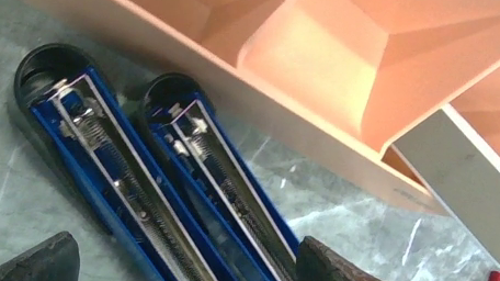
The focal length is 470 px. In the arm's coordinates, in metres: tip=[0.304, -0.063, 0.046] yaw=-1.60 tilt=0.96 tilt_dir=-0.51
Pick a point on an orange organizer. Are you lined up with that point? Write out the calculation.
Orange organizer: pixel (343, 25)
Going straight down, the gripper lands at: (155, 234)
Gap right in the image ≈ 0.082 m
Gap up in the image ≈ 0.081 m
Image right, in the arm's axes = (cos(yaw), sin(yaw)) = (cos(-1.60), sin(-1.60)) = (-0.029, -1.000)
Image up, in the arm's axes = (-sin(yaw), cos(yaw)) = (1.000, -0.029)
Move = gap right × image right + gap up × image up = 0.082 × (-0.029, -1.000) + 0.081 × (1.000, -0.029) = (0.079, -0.084) m
Goal = tip + move = (0.304, -0.063) + (0.079, -0.084) = (0.383, -0.147) m
Length of the move = √(0.079² + (-0.084)²) = 0.115 m
Lined up (within 0.02 m)? 0.115 ≥ 0.02, so no
